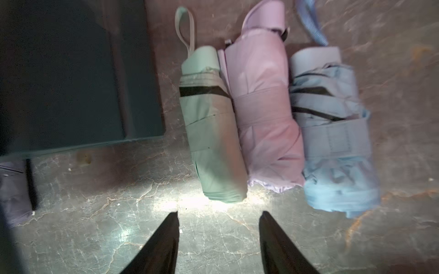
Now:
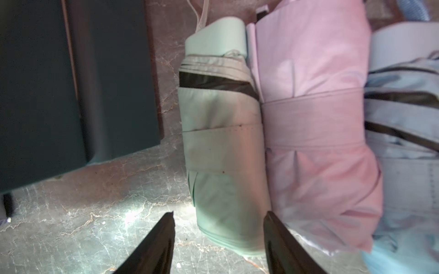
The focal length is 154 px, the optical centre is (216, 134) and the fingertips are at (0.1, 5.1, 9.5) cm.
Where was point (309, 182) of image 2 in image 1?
[260, 143]
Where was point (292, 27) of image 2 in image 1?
[244, 53]
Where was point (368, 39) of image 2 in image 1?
[283, 59]
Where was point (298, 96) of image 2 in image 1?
[250, 93]
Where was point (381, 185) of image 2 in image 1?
[300, 141]
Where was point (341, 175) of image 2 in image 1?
[276, 136]
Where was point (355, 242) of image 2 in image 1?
[290, 177]
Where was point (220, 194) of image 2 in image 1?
[210, 162]
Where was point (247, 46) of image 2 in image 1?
[219, 64]
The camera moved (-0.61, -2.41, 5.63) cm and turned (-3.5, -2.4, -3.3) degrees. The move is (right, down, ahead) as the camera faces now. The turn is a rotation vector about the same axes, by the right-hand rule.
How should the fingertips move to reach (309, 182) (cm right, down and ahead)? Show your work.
Same point in image 1: (260, 143)
Lens distortion: small
With the camera's turn undone = (260, 143) rotated by (3.5, 2.4, 3.3) degrees = (267, 136)
Shift in y = 136 - 182 = -46 px
Pixels from centre = 136 - 134 = 2 px
Depth = (focal length × move down - pixels from centre × move ahead) / shift = (154 × (-2.41) - 2 × 5.63) / (-46) = (-371.14 - 11.26) / (-46) = -382.4 / (-46) = 8.3 cm
Right of the camera ≈ 5.0 cm
Down from the camera ≈ 2.4 cm
From the fingertips = (right, down, depth) - fingertips = (5.0, 2.4, 8.3) - (0.1, 5.1, 9.5) = (4.9, -2.7, -1.2) cm
Between the fingers? no
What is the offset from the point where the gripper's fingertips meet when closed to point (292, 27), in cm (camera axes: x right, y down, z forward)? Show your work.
Same point in image 1: (244, 53)
Lens distortion: small
With the camera's turn undone = (244, 53) rotated by (3.5, 2.4, 3.3) degrees = (257, 42)
Shift in x = 257 - 292 = -35 px
Pixels from centre = 257 - 216 = 41 px
Depth = (focal length × move right - pixels from centre × move ahead) / shift = (154 × (-0.61) - 41 × 5.63) / (-35) = (-93.94 - 230.83) / (-35) = -324.77 / (-35) = 9.3 cm
Right of the camera ≈ 4.6 cm
Down from the camera ≈ -6.0 cm
From the fingertips = (right, down, depth) - fingertips = (4.6, -6.0, 9.3) - (0.1, 5.1, 9.5) = (4.5, -11.1, -0.2) cm
Between the fingers? no
